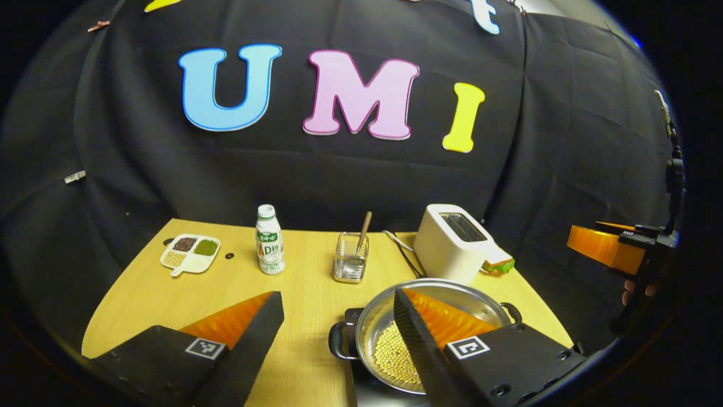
Operator: I need the actual distance from the spot at (x=361, y=270) to the spot at (x=397, y=115), not the on-screen one. Measure in cm. Tell me briefly.
Robot: The distance from the spot at (x=361, y=270) to the spot at (x=397, y=115) is 54.8 centimeters.
Operator: Report the point-to-point distance between the spot at (x=277, y=249) and the spot at (x=204, y=157). Measure in cm. Tell me briefly.
Robot: The real-world distance between the spot at (x=277, y=249) and the spot at (x=204, y=157) is approximately 43.1 centimeters.
Operator: depth of the spot at (x=241, y=194)
Measure in cm. Tell me briefly.
Robot: Along the camera's viewing axis, the spot at (x=241, y=194) is 70.1 centimeters out.
Operator: how much further back is the spot at (x=213, y=158) compared to the spot at (x=361, y=270)
Measure in cm. Tell me briefly.
Robot: The range offset of the spot at (x=213, y=158) beyond the spot at (x=361, y=270) is 9.4 centimeters.
